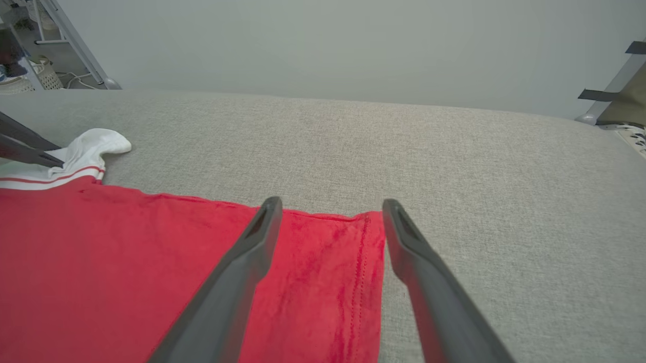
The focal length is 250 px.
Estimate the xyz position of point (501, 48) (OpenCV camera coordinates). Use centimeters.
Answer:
(31.4, -23.5, 43.5)

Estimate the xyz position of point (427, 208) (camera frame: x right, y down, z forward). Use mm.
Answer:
(87, 23, 211)

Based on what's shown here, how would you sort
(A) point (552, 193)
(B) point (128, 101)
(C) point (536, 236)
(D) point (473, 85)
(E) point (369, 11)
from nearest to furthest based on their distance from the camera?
1. (C) point (536, 236)
2. (A) point (552, 193)
3. (B) point (128, 101)
4. (E) point (369, 11)
5. (D) point (473, 85)

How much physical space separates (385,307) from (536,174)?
0.656 feet

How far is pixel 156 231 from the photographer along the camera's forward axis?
0.203 metres

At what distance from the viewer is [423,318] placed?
0.068 metres

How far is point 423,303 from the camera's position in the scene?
6.9cm

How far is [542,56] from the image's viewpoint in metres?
0.431

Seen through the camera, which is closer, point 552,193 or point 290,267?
point 290,267

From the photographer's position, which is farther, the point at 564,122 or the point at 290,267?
the point at 564,122

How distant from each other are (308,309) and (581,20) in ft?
1.923

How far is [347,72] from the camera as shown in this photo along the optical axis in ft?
1.723

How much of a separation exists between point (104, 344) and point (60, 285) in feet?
0.226

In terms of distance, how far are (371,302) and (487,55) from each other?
0.497 metres

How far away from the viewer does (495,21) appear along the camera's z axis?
1.334 feet

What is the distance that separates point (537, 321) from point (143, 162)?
0.360 metres

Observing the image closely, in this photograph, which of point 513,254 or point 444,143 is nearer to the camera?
point 513,254

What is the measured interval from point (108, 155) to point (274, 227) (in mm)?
290

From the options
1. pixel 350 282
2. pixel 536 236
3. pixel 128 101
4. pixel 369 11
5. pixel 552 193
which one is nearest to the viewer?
pixel 350 282

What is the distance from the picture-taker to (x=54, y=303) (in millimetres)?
172

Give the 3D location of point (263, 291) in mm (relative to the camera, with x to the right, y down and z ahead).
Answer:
(-41, 75, 171)

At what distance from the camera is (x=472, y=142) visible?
0.887 feet

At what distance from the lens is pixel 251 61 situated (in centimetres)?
55.1
